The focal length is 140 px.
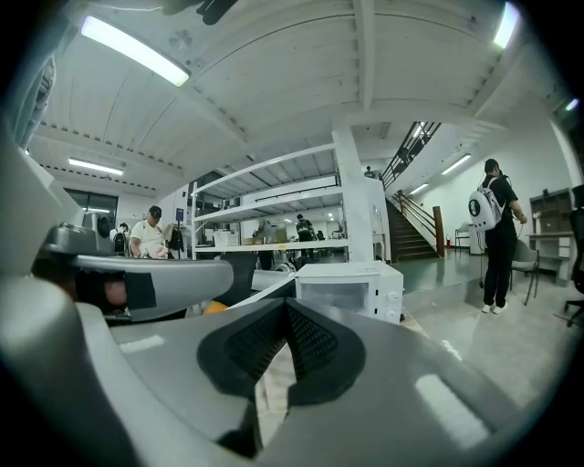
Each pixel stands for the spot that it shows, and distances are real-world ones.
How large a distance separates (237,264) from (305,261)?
1784 mm

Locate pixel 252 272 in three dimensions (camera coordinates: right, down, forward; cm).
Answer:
(-29.4, 31.3, 101.7)

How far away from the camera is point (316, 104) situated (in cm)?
149.6

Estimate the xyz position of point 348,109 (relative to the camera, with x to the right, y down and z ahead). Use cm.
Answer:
(77.5, -164.4, 142.5)

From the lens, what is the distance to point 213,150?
226.7cm

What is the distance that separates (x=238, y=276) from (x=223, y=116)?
208.9 cm

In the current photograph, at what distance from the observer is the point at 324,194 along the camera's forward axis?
3.541ft

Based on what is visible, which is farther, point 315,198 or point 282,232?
point 282,232

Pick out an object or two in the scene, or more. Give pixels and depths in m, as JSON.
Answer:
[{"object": "microwave", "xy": [351, 286], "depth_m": 0.714}]

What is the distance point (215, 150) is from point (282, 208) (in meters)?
1.992

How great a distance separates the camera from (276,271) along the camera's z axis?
1887 mm

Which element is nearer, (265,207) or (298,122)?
(265,207)

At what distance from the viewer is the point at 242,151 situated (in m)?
2.154

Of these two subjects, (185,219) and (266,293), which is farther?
(185,219)

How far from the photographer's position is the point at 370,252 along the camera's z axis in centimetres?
127.8

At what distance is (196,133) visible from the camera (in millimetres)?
1727

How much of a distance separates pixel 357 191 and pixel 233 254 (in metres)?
1.404

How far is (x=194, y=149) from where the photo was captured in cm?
208.4
